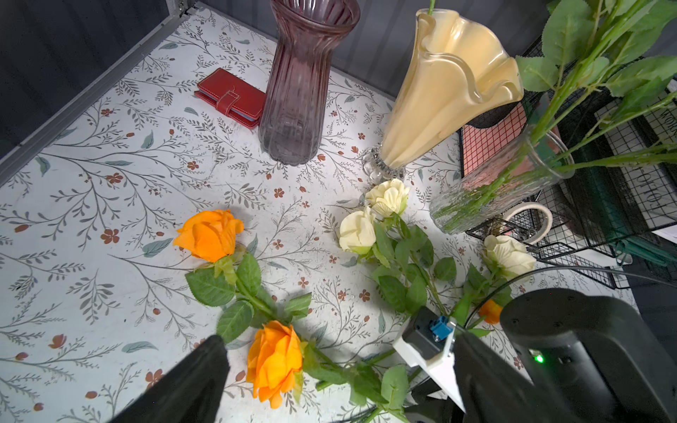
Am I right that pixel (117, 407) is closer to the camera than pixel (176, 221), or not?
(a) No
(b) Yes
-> (b) Yes
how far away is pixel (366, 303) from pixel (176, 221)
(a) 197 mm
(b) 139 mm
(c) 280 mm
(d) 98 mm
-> (c) 280 mm
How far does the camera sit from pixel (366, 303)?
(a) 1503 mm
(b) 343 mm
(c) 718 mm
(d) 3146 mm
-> (b) 343 mm
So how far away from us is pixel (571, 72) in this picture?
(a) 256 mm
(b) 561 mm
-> (a) 256 mm
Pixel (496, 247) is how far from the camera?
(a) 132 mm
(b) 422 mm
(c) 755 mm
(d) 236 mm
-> (b) 422 mm
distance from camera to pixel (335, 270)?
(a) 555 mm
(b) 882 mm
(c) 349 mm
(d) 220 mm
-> (c) 349 mm
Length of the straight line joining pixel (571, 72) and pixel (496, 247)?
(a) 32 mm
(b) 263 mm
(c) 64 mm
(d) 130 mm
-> (b) 263 mm
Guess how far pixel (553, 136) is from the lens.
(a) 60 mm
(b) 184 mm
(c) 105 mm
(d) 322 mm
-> (d) 322 mm
